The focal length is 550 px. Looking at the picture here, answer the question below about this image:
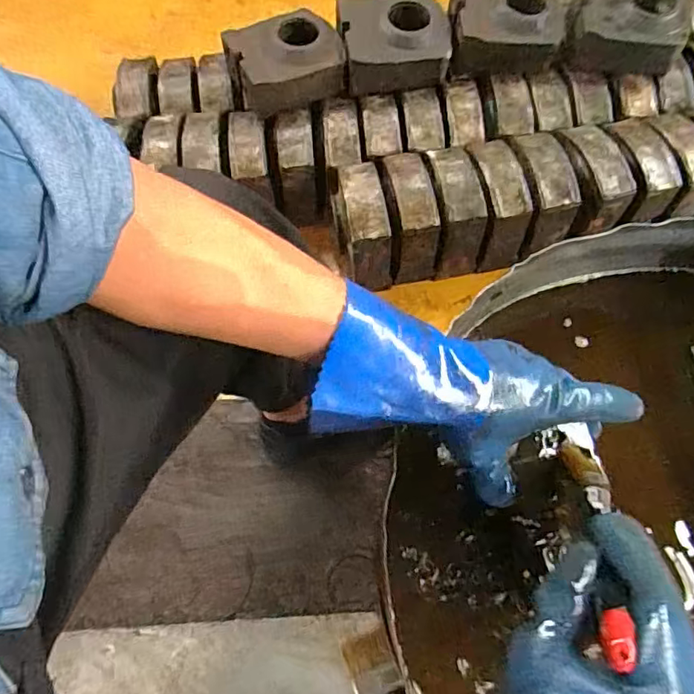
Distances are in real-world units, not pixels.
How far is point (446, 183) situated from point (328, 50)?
0.312 m

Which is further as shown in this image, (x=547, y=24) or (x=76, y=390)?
(x=547, y=24)

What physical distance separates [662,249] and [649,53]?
582 millimetres

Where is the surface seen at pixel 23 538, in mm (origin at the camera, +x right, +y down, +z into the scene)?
(-146, 86, 247)

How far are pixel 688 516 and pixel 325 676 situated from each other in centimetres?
49.0

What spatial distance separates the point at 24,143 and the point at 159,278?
9.3 cm

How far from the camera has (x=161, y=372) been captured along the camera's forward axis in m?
0.410

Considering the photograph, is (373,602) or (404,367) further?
(373,602)

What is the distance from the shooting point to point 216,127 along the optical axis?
3.298 ft

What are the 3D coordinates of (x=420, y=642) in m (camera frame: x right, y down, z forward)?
(0.063, 0.251, 0.467)

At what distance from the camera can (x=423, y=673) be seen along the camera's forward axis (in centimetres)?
45.6

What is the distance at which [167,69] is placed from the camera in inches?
42.02

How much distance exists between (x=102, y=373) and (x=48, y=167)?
6.65 inches

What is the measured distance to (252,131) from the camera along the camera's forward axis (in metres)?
0.978

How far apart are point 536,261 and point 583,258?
2.62 inches

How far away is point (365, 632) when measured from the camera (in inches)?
28.79

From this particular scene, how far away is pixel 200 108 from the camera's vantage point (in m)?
1.029

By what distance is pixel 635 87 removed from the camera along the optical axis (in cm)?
98.0

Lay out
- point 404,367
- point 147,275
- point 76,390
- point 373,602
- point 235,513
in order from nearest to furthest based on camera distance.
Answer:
point 147,275 < point 404,367 < point 76,390 < point 373,602 < point 235,513

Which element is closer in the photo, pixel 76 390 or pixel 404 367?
pixel 404 367

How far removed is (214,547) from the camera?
31.82 inches

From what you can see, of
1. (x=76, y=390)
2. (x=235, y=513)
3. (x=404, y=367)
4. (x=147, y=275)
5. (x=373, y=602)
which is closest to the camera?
(x=147, y=275)

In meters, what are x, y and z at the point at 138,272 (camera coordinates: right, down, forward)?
(-0.121, -0.043, 0.319)
